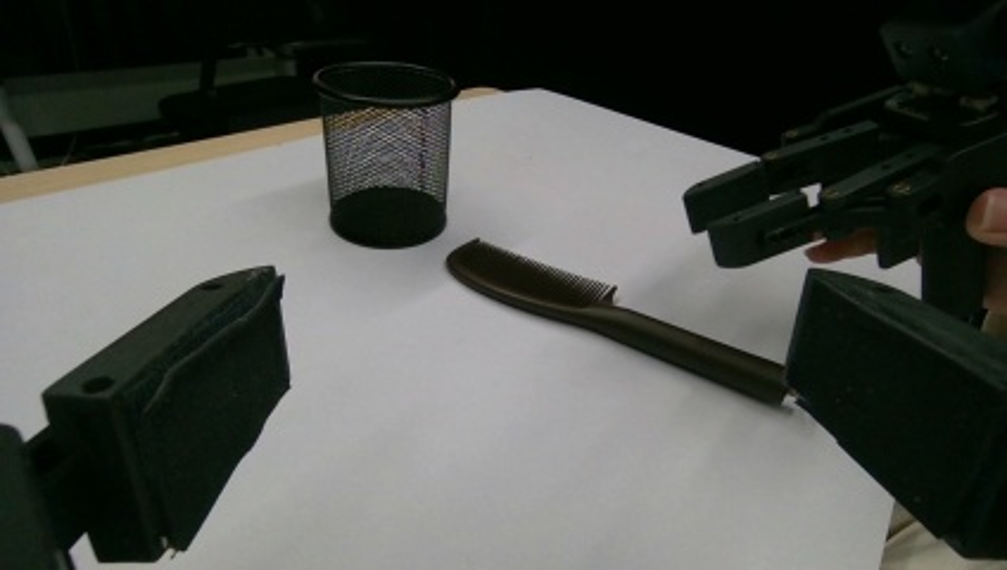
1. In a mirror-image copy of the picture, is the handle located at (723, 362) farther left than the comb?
yes
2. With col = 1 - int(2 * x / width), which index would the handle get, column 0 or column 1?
column 0
